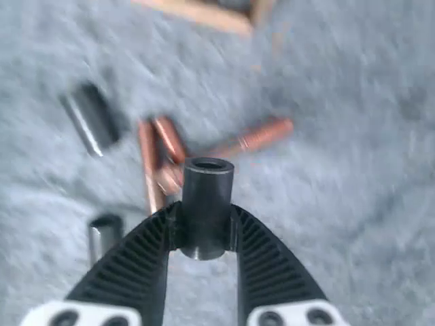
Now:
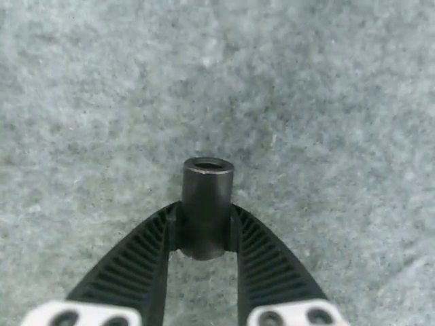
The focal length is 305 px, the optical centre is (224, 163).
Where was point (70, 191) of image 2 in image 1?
hidden
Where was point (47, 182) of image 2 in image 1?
hidden
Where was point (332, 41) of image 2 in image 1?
out of view
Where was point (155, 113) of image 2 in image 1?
[345, 247]
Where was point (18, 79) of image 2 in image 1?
[274, 196]
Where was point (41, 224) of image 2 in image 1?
hidden
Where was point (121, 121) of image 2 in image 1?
[322, 243]
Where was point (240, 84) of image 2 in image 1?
[406, 252]
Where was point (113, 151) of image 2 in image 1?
[307, 257]
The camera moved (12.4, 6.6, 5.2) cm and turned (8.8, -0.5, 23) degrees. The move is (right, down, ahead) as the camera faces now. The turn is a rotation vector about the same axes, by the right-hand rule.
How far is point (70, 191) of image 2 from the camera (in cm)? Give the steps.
In image 1: hidden, so can't triangulate
Depth ≈ 12.9 cm
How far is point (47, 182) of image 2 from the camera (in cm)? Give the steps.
In image 1: hidden, so can't triangulate
Depth ≈ 12.9 cm
